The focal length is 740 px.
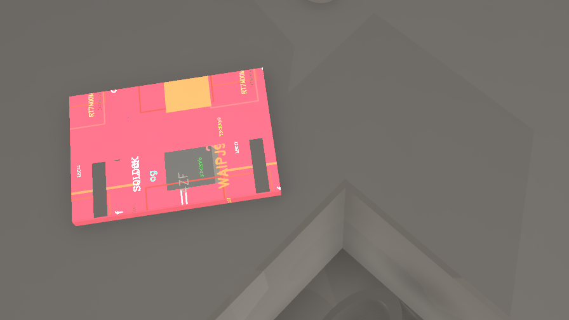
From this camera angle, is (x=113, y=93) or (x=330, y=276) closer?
(x=330, y=276)

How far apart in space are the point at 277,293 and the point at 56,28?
0.440 metres

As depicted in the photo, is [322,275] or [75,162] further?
[75,162]

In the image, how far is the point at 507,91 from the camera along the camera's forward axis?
806mm

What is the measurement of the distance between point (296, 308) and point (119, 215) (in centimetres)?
20.7

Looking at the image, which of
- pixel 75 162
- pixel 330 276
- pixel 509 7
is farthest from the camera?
pixel 509 7

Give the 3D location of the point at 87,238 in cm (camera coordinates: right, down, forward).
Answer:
(-20.5, 8.2, 76.5)

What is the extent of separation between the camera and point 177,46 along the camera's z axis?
85.4 centimetres

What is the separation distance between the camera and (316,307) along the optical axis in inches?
28.34

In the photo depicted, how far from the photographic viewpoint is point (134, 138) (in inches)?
31.29

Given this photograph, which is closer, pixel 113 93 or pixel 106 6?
pixel 113 93

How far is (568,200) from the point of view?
0.752 metres

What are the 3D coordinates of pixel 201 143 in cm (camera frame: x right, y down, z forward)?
(-8.9, -1.8, 78.8)

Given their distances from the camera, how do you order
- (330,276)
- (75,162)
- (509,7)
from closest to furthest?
(330,276) < (75,162) < (509,7)

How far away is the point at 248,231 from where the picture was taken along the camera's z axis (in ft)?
2.488

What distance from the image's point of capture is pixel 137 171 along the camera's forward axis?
2.554ft

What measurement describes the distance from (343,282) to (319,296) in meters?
0.028

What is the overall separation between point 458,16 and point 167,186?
386 millimetres

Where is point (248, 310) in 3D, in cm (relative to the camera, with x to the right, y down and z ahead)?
(-3.0, 12.5, 61.3)

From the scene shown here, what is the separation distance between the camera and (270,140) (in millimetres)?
785

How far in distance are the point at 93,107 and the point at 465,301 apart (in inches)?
18.02

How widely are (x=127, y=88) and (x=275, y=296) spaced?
30.9 centimetres

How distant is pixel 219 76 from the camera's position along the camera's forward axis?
820 millimetres
